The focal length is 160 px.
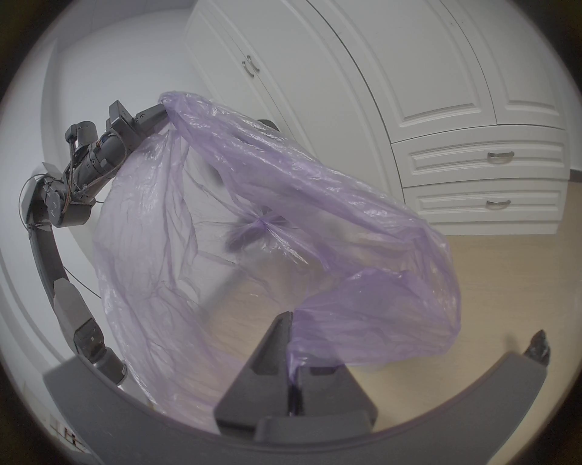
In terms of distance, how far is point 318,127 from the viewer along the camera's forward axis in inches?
23.39

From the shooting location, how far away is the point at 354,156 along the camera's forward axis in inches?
23.31

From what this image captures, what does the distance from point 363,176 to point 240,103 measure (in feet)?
2.532

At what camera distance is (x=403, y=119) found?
1.262 feet

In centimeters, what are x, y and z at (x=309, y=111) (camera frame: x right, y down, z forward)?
(7.7, -51.7, 56.2)

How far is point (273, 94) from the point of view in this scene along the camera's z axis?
581mm

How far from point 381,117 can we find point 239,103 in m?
0.750

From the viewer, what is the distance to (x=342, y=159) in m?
0.634

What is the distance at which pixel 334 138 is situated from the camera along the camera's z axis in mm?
588

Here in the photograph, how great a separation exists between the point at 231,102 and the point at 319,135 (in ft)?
1.966

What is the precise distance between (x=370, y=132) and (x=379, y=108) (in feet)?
0.325

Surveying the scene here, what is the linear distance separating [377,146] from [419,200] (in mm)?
281

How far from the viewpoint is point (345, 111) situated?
1.591ft

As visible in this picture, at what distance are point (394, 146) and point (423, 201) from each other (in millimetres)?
252

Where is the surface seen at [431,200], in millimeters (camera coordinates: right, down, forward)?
(563, -132, 494)

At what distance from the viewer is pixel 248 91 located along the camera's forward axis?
628mm

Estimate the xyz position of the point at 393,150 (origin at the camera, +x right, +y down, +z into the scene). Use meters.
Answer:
(0.377, -0.307, 0.476)

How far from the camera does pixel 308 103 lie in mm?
537
